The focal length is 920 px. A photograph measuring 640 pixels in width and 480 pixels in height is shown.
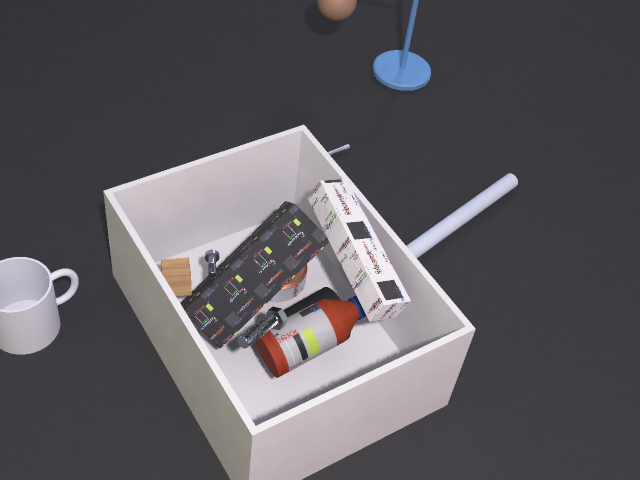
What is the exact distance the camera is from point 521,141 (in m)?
1.58

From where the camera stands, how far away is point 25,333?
3.838 feet

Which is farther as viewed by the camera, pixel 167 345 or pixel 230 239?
pixel 230 239

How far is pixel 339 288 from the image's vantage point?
4.336 feet

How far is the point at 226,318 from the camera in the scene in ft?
3.83

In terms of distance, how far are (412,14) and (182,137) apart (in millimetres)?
447

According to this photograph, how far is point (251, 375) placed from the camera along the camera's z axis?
121.0 centimetres

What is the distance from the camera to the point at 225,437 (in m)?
1.06

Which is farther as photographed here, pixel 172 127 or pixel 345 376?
pixel 172 127

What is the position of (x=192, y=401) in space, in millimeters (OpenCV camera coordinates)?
(-159, 202, 1145)

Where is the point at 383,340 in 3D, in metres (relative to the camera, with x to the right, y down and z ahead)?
(0.088, 0.139, 1.268)

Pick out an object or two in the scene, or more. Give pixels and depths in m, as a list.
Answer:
- bottle [309, 334]: 1.126 m
- mug [23, 292]: 1.241 m

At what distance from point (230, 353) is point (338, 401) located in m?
0.25

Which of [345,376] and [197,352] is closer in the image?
[197,352]

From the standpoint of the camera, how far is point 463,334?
1.08 meters

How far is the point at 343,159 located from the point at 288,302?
316 millimetres

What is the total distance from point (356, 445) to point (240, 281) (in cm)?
25.1

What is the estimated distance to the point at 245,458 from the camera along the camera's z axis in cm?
101.9
